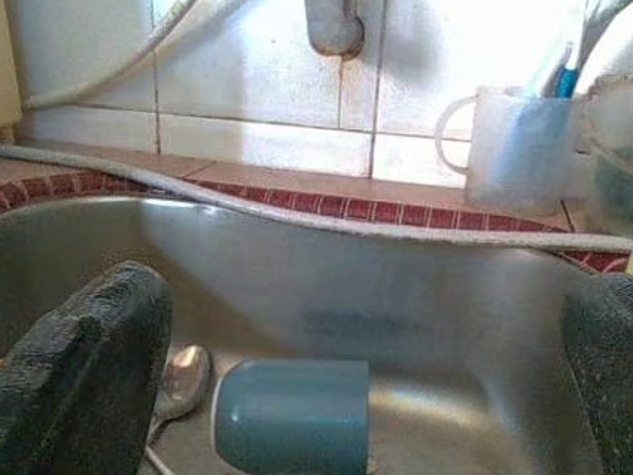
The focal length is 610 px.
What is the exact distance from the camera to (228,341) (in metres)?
0.461

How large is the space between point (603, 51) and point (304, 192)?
22.8 cm

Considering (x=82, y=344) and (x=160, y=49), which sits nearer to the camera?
(x=82, y=344)

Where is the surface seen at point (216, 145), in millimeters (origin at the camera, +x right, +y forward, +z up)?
(-84, 512, 78)

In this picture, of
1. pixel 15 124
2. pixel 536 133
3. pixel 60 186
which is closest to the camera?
pixel 536 133

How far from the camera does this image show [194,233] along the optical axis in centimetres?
43.9

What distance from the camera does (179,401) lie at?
16.85 inches

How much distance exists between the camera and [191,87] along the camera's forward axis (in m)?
0.503

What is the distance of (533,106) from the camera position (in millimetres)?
379

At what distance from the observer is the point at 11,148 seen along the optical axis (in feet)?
1.579

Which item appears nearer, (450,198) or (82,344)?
(82,344)

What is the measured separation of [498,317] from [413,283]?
2.33 inches

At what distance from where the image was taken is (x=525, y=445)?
1.221ft

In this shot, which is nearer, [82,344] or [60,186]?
[82,344]

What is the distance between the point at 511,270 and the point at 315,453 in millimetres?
164

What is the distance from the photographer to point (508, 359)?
391 millimetres

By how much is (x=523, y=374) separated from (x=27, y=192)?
0.358 metres

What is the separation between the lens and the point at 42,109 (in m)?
0.539

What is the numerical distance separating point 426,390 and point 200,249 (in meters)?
0.193

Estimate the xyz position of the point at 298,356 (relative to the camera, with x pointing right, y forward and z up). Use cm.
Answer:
(-1.4, 45.0, -9.0)

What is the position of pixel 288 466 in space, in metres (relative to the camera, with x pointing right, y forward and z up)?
(-0.017, 0.347, -0.134)

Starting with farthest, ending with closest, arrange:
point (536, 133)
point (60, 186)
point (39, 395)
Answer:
point (60, 186), point (536, 133), point (39, 395)

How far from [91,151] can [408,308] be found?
1.007 ft
